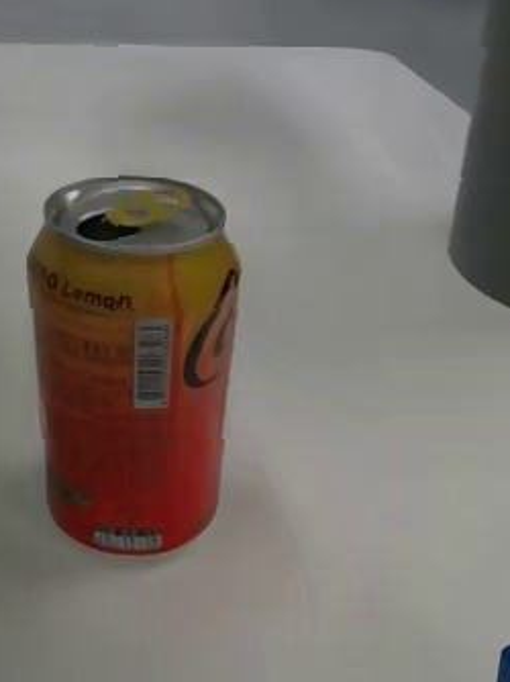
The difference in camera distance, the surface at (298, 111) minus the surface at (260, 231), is 23.3 centimeters.
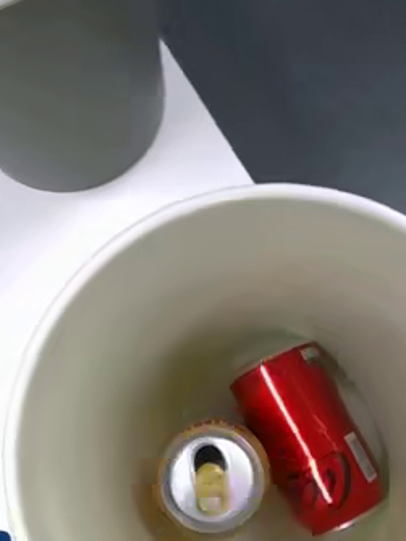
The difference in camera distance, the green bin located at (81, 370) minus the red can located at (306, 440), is -10.1 centimeters.
